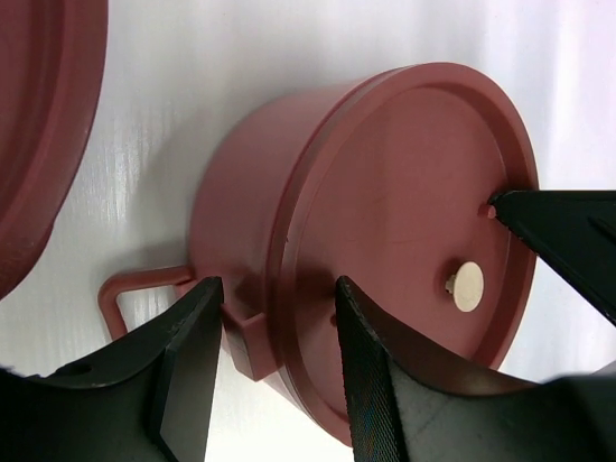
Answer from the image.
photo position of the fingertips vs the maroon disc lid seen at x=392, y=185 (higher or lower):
lower
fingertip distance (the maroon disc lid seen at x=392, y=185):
5.6 centimetres
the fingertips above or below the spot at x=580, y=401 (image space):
above
